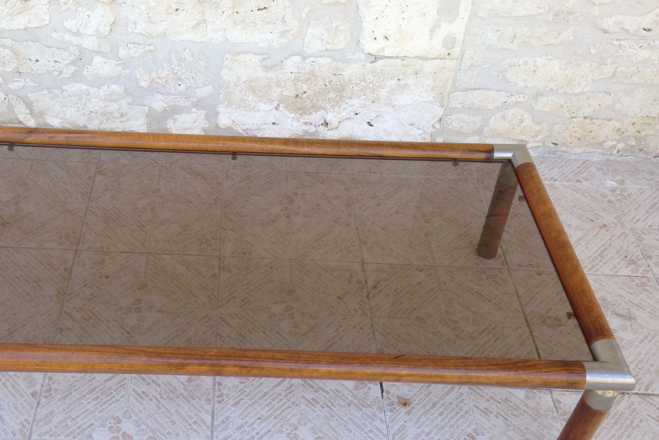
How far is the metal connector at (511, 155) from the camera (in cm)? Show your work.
Edge pixels: (493, 158), (532, 159)
True size ≈ 8.6 cm
Apparent size = sqrt((532 - 493)^2 + (159 - 158)^2) = 39 px
Focal length ≈ 810 px
Distance from the camera = focal length * true size / apparent size = 810 * 8.6 / 39 = 178.6 cm
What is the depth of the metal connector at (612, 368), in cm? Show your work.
Edge pixels: (609, 338), (609, 390)
True size ≈ 8.6 cm
Apparent size = 390 - 338 = 52 px
Distance from the camera = focal length * true size / apparent size = 810 * 8.6 / 52 = 134.0 cm
